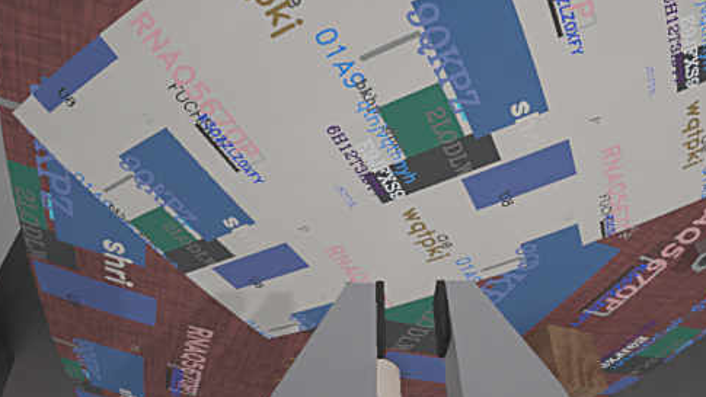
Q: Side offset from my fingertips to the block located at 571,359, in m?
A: The sideways correction needed to align the end effector with the block located at 571,359 is 0.125 metres to the right.
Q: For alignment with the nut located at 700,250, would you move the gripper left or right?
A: Horizontally, the nut located at 700,250 is offset from the gripper to the right.
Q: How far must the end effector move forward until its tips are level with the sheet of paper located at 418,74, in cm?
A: The axial distance from the jaws to the sheet of paper located at 418,74 is 7.9 centimetres.
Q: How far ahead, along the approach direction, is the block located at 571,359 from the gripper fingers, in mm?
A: Depth-wise, along the approach, the block located at 571,359 lies in front of the fingers by 51 millimetres.
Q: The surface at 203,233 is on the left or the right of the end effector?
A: To grasp the surface at 203,233, the jaws have to slide left.
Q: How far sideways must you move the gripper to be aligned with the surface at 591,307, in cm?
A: The sideways correction needed to align the end effector with the surface at 591,307 is 13.9 centimetres to the right.
